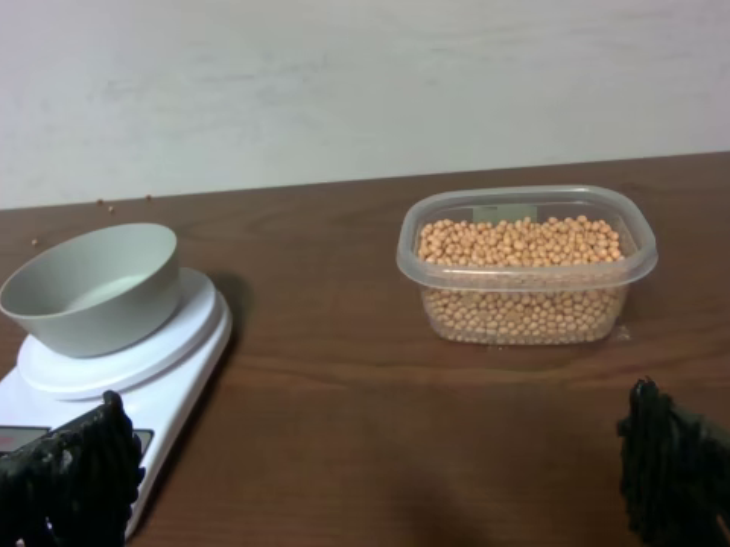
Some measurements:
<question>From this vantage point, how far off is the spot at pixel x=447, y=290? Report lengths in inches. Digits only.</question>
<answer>12.3</answer>
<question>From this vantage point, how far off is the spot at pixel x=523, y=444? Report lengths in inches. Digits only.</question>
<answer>10.8</answer>
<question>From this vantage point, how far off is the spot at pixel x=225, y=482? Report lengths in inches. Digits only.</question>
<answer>11.2</answer>
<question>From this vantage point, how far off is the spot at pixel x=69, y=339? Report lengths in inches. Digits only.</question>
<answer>12.1</answer>
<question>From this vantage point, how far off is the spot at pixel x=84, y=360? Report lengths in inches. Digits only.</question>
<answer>12.9</answer>
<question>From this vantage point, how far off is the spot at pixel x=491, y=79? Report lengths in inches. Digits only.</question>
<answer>21.2</answer>
